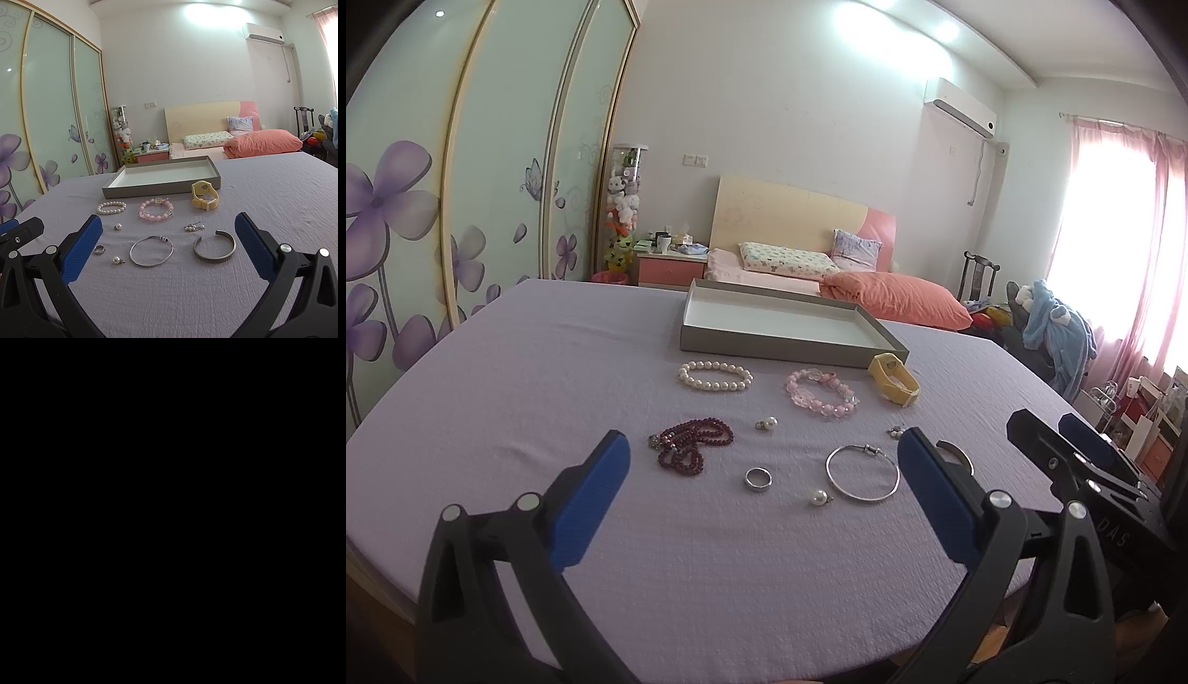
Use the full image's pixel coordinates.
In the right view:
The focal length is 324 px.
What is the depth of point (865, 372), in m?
0.441
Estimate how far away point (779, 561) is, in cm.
17.5
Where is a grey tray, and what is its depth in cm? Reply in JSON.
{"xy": [782, 351], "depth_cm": 41.4}
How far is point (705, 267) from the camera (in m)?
2.071
